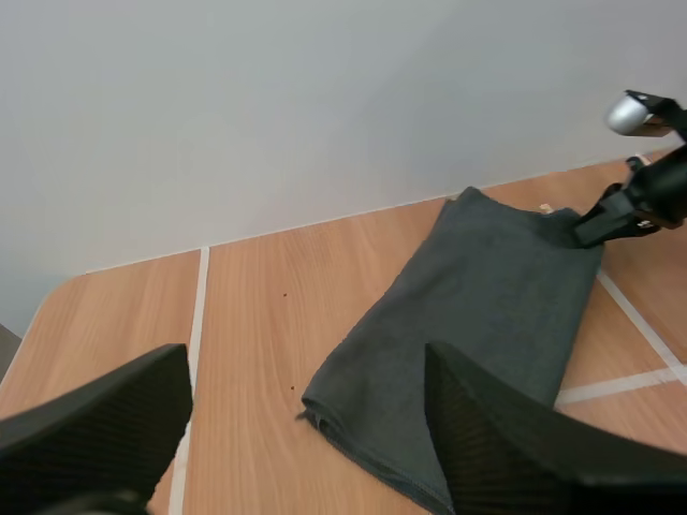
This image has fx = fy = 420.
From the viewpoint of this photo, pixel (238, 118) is eighteen inches away.
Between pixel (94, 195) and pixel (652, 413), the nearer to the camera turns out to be pixel (652, 413).
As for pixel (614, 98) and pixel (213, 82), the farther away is pixel (614, 98).
